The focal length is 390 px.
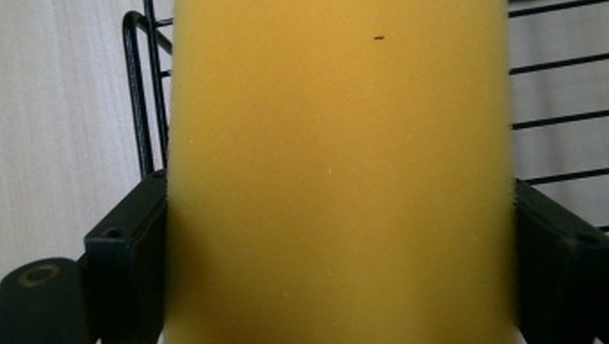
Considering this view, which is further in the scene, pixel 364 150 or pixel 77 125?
pixel 77 125

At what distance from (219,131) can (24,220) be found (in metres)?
0.142

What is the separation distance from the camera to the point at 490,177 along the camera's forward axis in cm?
7.4

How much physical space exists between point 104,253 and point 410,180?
2.11 inches

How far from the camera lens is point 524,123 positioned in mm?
154

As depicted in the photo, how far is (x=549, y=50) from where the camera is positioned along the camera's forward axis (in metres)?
0.153

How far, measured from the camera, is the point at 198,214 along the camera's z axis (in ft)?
0.237

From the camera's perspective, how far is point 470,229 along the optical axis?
72mm

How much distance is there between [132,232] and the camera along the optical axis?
0.065 m

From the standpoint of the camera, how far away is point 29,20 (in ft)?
0.527

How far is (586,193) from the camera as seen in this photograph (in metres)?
0.154

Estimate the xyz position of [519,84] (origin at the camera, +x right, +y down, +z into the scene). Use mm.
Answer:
(84, -34, 154)

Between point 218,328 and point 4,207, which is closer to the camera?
point 218,328

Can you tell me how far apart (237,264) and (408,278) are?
0.030m

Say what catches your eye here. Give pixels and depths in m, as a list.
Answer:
- yellow sponge (339, 159): 0.068 m
- rack (572, 86): 0.153 m

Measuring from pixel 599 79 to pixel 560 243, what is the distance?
0.122 meters

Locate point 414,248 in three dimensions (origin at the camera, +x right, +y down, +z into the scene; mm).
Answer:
(19, 13, 69)

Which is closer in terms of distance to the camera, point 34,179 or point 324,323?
point 324,323
